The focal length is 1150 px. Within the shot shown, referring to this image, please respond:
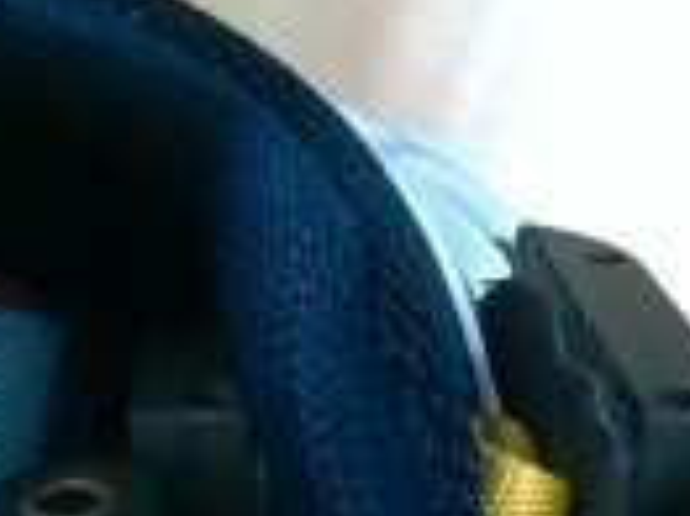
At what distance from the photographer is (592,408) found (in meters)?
0.084

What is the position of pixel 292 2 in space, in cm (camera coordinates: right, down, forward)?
(-0.9, -4.4, 20.4)

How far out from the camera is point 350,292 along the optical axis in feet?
0.251

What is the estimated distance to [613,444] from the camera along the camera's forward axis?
80mm

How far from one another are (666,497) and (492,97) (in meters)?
0.133

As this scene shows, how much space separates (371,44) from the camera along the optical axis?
20.4 centimetres

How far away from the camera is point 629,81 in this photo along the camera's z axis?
8.05 inches

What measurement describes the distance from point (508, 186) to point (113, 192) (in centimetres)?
12.5

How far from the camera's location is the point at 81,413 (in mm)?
91

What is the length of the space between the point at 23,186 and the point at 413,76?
123 millimetres

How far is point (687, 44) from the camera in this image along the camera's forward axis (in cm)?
20.4

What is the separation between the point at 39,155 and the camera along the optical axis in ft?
0.290

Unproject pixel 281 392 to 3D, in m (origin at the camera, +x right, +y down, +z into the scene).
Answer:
(-0.004, 0.009, 0.075)

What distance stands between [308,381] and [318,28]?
0.138m

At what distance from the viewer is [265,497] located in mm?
76

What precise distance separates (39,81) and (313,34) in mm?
127

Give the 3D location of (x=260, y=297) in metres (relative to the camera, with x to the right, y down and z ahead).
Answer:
(-0.006, 0.003, 0.077)
